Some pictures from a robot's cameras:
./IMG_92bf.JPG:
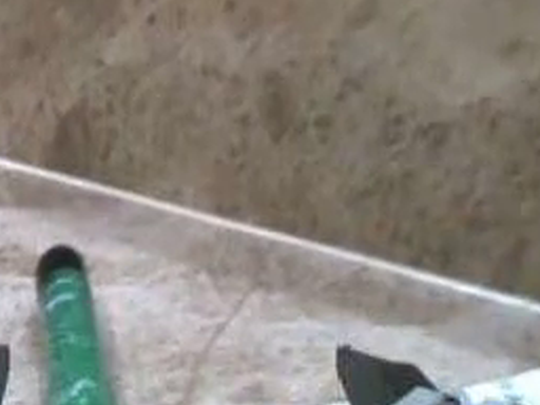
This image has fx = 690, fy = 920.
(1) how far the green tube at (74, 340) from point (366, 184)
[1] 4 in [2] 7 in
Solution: 2
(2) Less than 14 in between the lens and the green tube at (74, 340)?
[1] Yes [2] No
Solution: 1
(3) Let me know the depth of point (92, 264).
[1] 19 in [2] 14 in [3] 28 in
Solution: 2
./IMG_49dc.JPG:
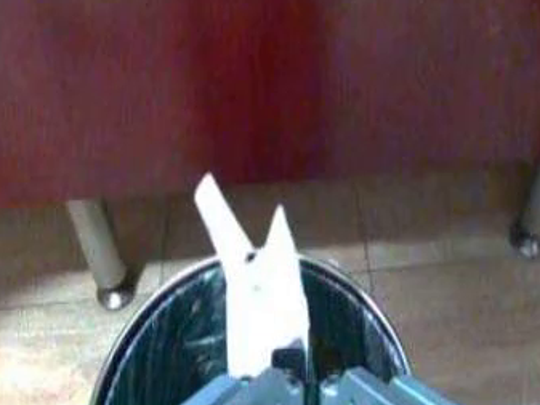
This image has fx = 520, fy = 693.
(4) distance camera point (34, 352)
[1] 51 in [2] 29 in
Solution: 2
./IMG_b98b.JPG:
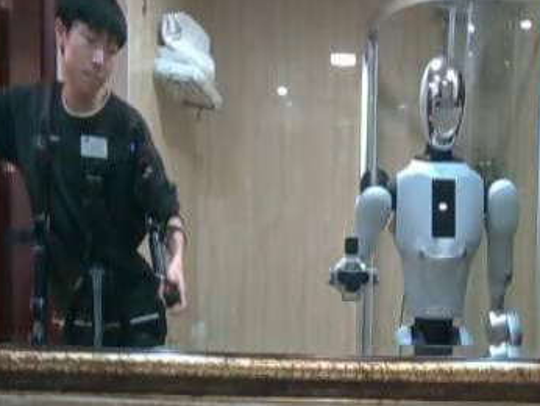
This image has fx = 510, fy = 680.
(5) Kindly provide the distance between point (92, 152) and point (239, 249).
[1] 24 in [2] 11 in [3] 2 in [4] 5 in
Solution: 1
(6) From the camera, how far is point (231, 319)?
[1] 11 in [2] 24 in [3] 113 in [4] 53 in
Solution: 4
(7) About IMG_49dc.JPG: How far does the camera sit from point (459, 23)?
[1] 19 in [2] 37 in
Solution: 1
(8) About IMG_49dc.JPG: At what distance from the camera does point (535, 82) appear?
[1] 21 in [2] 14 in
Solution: 1
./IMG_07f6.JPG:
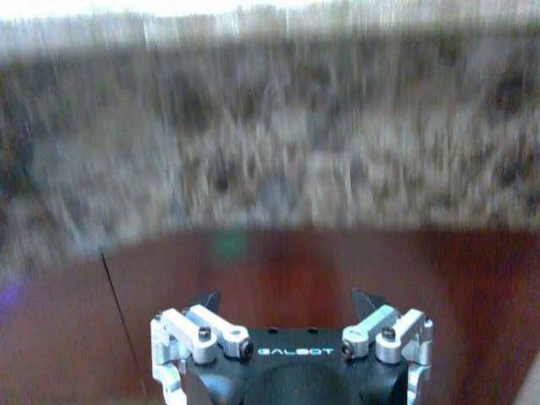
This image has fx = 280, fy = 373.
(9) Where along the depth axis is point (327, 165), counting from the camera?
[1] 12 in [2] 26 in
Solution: 1
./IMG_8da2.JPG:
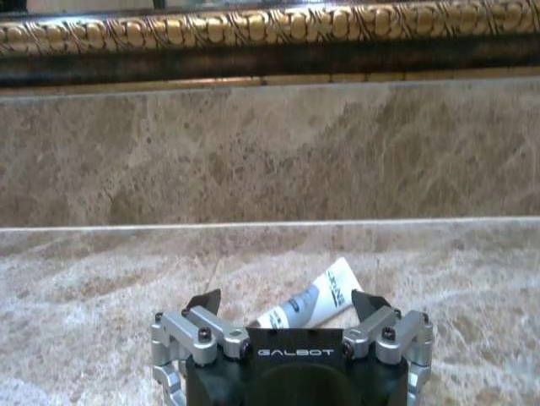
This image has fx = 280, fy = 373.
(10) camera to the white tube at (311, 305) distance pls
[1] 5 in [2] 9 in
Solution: 2
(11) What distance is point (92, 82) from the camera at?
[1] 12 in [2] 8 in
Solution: 1
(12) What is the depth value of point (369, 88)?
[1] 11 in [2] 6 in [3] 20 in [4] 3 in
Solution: 1
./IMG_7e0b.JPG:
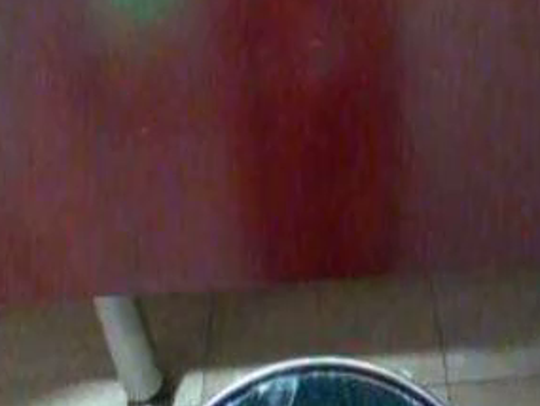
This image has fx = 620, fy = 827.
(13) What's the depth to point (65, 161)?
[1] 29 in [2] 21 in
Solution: 2
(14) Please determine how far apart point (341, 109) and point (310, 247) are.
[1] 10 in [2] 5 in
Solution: 2
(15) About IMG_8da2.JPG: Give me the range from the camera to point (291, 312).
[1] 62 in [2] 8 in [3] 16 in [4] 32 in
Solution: 2
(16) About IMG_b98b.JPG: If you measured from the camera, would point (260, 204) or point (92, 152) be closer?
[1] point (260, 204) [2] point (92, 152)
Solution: 2
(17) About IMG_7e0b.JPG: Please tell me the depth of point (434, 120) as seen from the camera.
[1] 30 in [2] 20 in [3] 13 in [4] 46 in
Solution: 2
